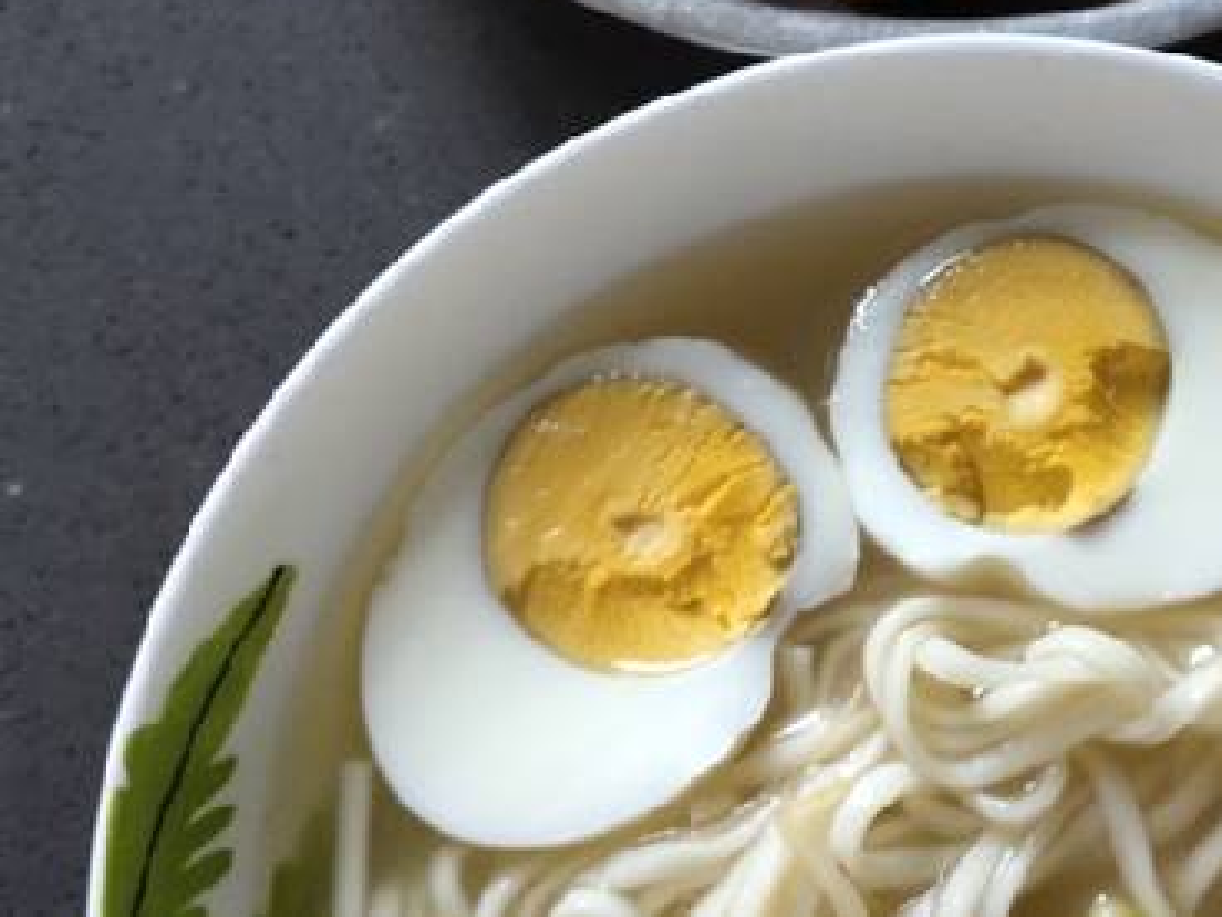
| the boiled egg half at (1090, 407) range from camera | 41.8 centimeters |
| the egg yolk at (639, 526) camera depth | 41.3 centimeters |
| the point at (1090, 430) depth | 41.7 centimeters |
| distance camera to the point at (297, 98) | 46.1 centimeters |
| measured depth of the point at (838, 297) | 42.6 centimeters |
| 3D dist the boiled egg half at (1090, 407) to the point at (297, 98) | 10.8 centimeters |
